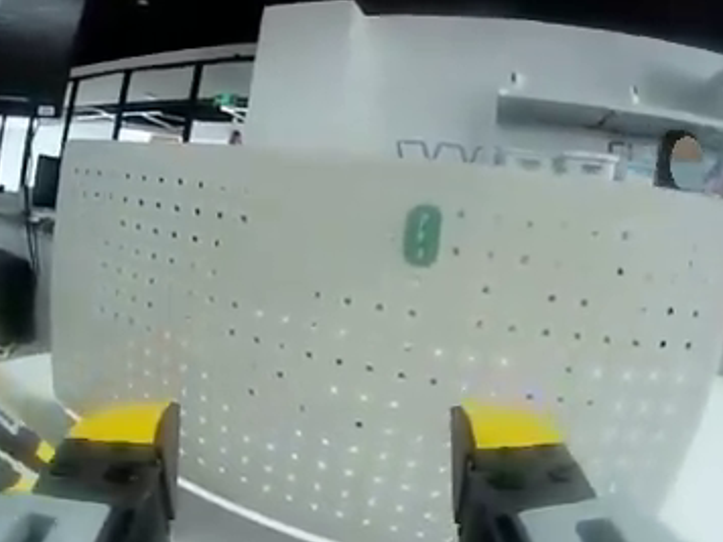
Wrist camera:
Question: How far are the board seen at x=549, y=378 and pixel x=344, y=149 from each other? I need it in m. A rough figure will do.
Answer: Around 2.50 m.

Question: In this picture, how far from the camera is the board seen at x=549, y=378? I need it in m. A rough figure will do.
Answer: Around 0.30 m.

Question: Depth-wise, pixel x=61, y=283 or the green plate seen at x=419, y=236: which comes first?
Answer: The green plate seen at x=419, y=236 sits closer.

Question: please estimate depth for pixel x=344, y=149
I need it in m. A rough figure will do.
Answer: 2.63 m, roughly.

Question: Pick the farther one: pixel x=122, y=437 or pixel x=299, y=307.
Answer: Pixel x=299, y=307 lies farther out.

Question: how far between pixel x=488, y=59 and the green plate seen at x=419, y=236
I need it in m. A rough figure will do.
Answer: Close to 2.74 m.

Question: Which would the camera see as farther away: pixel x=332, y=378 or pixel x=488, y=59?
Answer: Pixel x=488, y=59 is the farther one.

